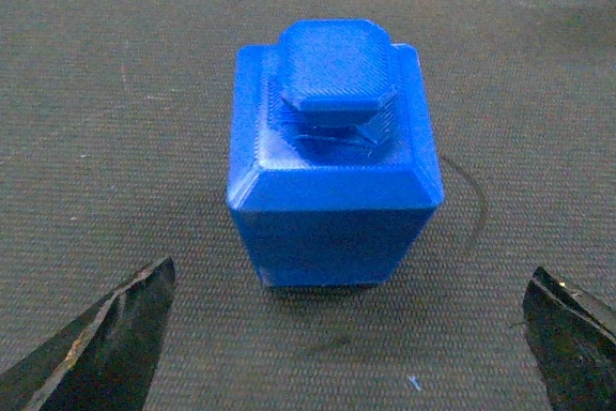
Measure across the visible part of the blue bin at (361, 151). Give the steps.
Actual size ≈ 4.5 cm
Endpoints: (230, 154), (434, 150)
Apparent size = √((434 - 230)² + (154 - 150)²) = 204 px
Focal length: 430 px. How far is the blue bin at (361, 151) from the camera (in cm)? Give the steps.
Distance from the camera = focal length · actual size / apparent size = 430 · 4.5 / 204 = 9.5 cm
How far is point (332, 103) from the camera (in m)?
0.084
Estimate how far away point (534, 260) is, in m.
0.160
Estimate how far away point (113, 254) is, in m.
0.158
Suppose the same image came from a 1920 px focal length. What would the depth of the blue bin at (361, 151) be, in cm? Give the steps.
Distance from the camera = focal length · actual size / apparent size = 1920 · 4.5 / 204 = 42.4 cm
